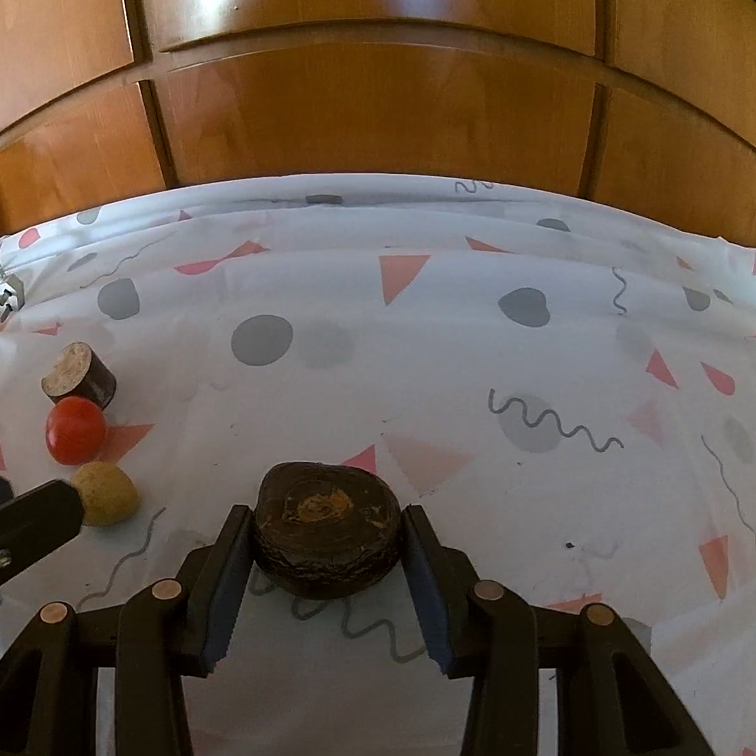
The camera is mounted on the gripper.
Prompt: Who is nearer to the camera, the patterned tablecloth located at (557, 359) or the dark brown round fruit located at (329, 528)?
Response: That's the dark brown round fruit.

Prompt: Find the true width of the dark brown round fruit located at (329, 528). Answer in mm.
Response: I'd say 41 mm.

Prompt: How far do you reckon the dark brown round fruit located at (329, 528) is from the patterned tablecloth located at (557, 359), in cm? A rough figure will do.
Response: 14 cm or so.

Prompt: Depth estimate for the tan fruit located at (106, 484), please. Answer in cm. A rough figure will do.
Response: The tan fruit located at (106, 484) sits about 12 cm away.

